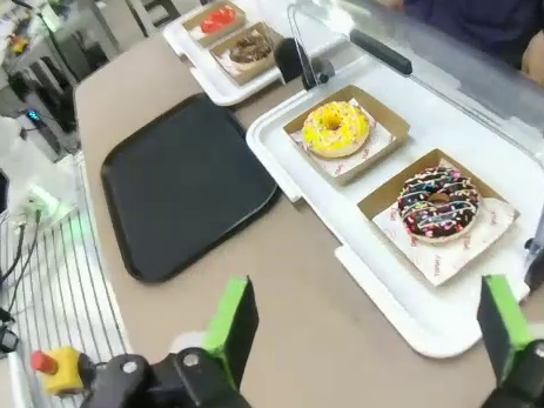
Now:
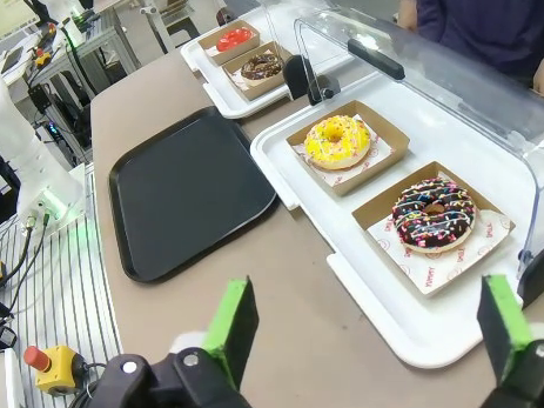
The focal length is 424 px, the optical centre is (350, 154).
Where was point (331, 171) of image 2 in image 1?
[332, 159]
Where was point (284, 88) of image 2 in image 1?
[276, 72]
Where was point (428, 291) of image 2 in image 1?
[437, 281]
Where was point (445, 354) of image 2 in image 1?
[459, 343]
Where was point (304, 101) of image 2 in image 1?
[298, 86]
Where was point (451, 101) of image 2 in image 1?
[460, 96]
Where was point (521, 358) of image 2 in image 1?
on the gripper
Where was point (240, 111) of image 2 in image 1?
[232, 97]
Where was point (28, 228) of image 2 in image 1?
[21, 226]
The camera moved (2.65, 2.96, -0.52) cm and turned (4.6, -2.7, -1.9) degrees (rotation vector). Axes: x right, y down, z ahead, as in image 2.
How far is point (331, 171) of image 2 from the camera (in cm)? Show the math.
Match in image 1: (332, 159)
Lens distortion: small
Without the rotation = (332, 159) rotated by (-4.6, 2.7, 1.9) degrees = (351, 193)
Shift in y = 193 - 171 = 22 px
Pixels from centre = 193 - 154 = 39 px
Depth = (focal length · move down - pixels from centre · move ahead) / shift = (424 · 2.96 - 39 · (-0.52)) / 22 = (1255.04 - (-20.28)) / 22 = 1275.32 / 22 = 58.0 cm
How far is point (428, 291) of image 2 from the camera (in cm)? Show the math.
Match in image 1: (437, 281)
Lens distortion: too large to triangulate
Depth by eye ≈ 40.9 cm
